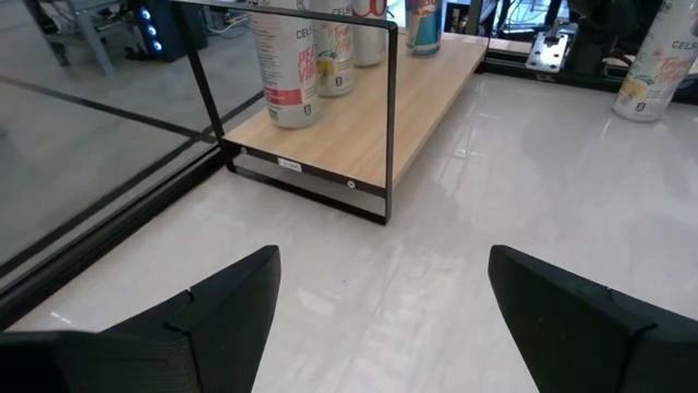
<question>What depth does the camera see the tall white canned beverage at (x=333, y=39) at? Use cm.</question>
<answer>39.5 cm</answer>
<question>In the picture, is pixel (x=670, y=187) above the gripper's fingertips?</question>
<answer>Yes</answer>
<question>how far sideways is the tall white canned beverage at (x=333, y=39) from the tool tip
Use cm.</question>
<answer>Left by 3.3 cm</answer>
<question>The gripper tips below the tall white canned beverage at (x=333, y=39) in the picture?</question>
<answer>Yes</answer>
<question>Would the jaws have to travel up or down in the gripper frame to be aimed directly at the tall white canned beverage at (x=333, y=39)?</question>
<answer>Up</answer>
